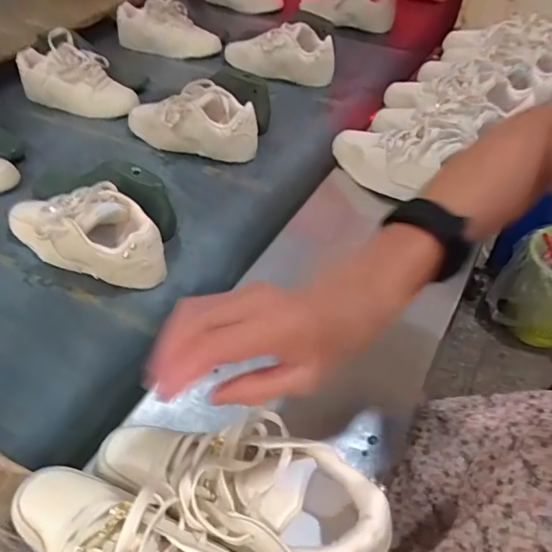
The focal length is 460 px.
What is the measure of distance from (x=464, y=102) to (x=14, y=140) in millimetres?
768

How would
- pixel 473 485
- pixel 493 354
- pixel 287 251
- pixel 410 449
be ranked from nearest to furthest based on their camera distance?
pixel 473 485, pixel 410 449, pixel 287 251, pixel 493 354

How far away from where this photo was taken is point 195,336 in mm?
266

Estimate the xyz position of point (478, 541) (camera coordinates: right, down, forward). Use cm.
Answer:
(15.2, 20.0, 34.0)

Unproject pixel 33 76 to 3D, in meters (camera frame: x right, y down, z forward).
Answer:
(-0.492, -0.397, 0.955)

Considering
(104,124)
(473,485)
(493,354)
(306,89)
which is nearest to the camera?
(473,485)

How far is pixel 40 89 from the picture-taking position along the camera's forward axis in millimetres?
978

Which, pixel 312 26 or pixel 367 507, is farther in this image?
pixel 312 26

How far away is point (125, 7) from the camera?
3.989 ft

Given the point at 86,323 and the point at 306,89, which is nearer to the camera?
the point at 86,323

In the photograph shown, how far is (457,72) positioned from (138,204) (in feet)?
2.05

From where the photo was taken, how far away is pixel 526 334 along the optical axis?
5.385 feet

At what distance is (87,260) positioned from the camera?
0.57 meters

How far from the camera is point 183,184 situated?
811 mm

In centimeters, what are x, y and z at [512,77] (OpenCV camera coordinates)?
(41.4, -34.5, 90.9)

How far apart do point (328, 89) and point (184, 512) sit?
106.8 centimetres

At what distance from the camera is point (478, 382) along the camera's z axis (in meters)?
1.48

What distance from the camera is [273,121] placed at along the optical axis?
1.01 meters

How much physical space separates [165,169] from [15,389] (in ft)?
1.57

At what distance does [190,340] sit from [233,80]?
751mm

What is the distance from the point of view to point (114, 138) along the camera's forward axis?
0.90 meters

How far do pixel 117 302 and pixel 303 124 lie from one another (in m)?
0.58

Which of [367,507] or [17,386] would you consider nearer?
[367,507]
